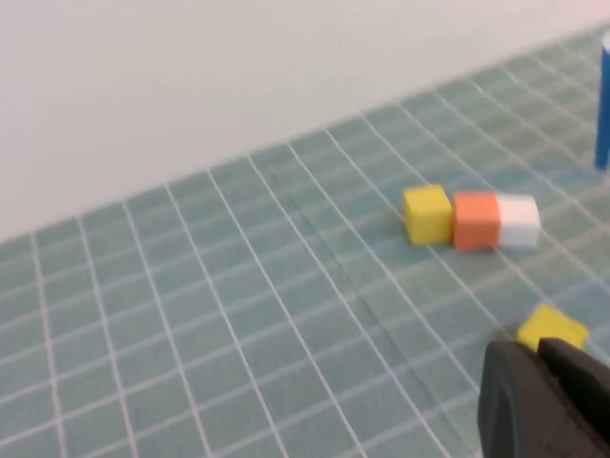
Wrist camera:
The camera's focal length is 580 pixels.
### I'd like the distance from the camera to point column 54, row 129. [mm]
587 mm.

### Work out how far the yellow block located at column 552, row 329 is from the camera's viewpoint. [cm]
41.2 cm.

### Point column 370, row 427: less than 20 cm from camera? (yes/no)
No.

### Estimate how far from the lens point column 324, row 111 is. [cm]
71.8 cm.

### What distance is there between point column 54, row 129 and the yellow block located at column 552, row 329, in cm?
49.2 cm.

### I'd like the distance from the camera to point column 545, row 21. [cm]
79.2 cm.

